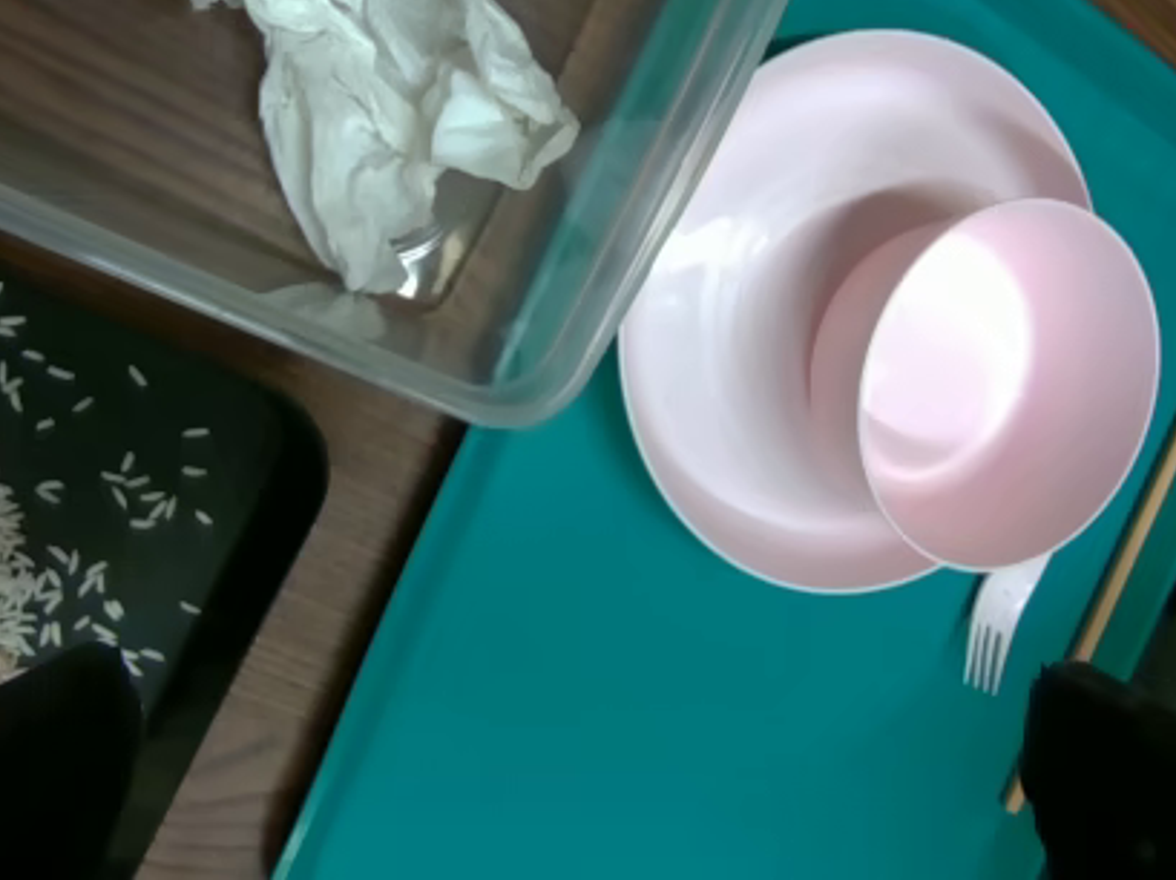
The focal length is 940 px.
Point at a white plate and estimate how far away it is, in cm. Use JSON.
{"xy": [889, 133], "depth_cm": 31.7}
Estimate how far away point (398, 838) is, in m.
0.31
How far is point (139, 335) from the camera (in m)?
0.26
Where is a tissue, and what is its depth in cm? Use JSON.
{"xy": [412, 93], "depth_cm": 25.8}
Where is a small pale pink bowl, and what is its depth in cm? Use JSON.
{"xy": [993, 332], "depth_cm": 34.3}
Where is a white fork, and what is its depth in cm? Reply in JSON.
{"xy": [1004, 602], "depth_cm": 36.5}
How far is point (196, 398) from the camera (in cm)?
26.3
